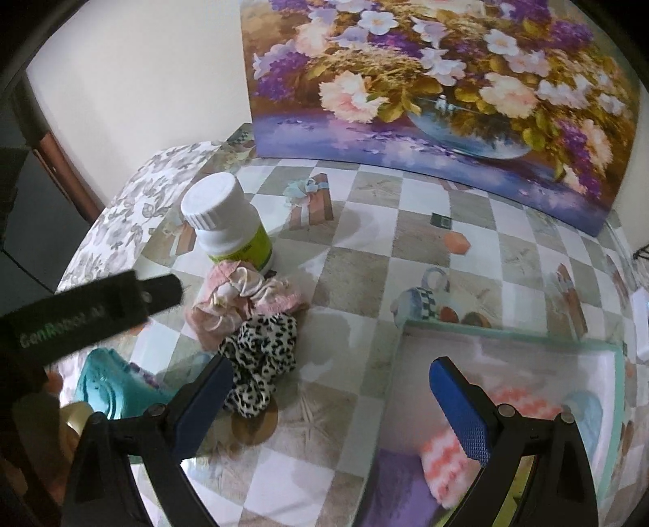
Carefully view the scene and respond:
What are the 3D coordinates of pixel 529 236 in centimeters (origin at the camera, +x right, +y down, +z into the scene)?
(25.1, -6.2, 23.2)

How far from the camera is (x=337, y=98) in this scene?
252mm

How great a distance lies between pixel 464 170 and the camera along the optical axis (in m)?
0.268

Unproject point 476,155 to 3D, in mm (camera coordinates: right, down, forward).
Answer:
(189, -167, 245)

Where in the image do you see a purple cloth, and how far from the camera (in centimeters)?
(390, 483), 12.8 centimeters

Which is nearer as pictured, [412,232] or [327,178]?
[412,232]

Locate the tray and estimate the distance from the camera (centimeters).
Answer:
(507,336), 16.4 centimeters

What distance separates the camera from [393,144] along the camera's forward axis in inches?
10.96

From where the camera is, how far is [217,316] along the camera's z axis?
0.189 m

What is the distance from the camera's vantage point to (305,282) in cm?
23.5

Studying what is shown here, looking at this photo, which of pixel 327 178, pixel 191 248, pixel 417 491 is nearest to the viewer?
pixel 417 491

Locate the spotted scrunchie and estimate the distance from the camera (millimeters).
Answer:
[260, 361], 183 millimeters

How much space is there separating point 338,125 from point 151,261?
30.2 centimetres

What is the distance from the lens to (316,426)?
17.3cm

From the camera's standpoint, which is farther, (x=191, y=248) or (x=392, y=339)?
(x=191, y=248)

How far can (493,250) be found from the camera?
228mm

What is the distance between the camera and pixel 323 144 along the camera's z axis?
1.013 feet

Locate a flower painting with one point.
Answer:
(446,81)

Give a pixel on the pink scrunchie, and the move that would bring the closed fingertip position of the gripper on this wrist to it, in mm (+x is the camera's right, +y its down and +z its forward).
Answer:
(239, 300), offset (-75, -24, 69)

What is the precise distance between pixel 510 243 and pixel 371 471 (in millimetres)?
270

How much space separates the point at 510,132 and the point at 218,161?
425mm

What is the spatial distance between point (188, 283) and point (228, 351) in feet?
0.383

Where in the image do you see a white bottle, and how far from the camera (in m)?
[227, 221], 0.170 m
